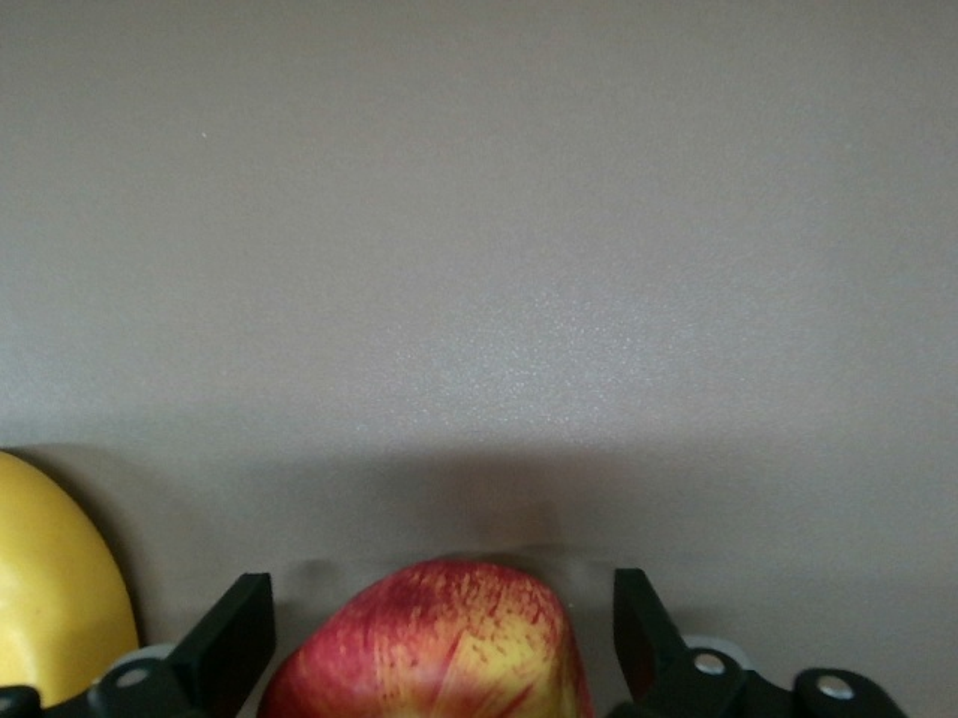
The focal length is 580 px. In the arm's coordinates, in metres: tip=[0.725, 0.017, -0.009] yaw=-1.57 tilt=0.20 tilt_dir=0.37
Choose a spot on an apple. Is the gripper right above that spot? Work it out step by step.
Apple: at (427, 645)
Going straight down, the gripper lands at: (447, 584)
Error right in the image ≈ 0.003 m
Error up in the image ≈ 0.002 m
Image right, in the arm's axes = (cos(yaw), sin(yaw)) = (cos(-1.57), sin(-1.57)) = (0.001, -1.000)
Image up, in the arm's axes = (-sin(yaw), cos(yaw)) = (1.000, 0.001)
Move = error right × image right + error up × image up = 0.003 × (0.001, -1.000) + 0.002 × (1.000, 0.001) = (0.002, -0.003) m
Goal = tip + move = (0.725, 0.017) + (0.002, -0.003) = (0.727, 0.014) m
Length of the move = √(0.002² + (-0.003)²) = 0.004 m
Lined up (within 0.02 m)? 0.004 < 0.02, so yes
